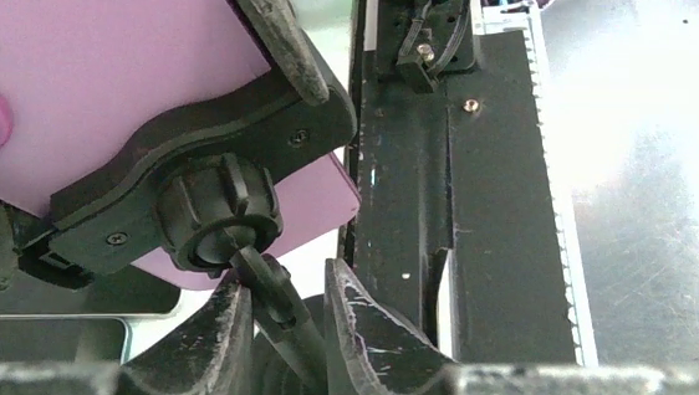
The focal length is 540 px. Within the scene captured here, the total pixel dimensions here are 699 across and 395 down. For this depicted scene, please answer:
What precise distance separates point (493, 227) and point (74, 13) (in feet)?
0.91

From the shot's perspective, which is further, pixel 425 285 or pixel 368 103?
pixel 368 103

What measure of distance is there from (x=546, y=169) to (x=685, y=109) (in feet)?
0.32

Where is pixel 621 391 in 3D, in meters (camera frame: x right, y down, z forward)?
(0.017, 0.012, 0.034)

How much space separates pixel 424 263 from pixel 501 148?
9.3 cm

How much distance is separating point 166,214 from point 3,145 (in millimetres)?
34

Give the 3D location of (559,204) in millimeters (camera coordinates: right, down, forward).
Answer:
(123, 4, 328)

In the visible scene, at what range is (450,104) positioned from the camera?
1.229 ft

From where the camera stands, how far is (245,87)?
11.3cm

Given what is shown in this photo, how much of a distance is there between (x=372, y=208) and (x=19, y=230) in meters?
0.24

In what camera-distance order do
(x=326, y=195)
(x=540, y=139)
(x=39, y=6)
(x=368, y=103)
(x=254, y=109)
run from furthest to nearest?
(x=368, y=103) > (x=540, y=139) > (x=326, y=195) > (x=254, y=109) > (x=39, y=6)

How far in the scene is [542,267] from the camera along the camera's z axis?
12.17 inches

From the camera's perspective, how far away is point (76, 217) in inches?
4.48

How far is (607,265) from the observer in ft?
1.00

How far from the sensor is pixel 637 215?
0.32 metres

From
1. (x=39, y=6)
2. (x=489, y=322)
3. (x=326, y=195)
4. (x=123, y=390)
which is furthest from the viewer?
(x=489, y=322)

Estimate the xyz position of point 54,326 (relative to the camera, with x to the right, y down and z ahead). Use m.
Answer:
(-0.187, 0.082, 0.322)

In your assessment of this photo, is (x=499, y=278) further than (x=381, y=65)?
No

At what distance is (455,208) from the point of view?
0.33 meters

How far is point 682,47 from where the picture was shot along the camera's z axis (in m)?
0.38

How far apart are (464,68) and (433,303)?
171mm

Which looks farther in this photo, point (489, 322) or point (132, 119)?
point (489, 322)

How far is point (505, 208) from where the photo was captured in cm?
33.0
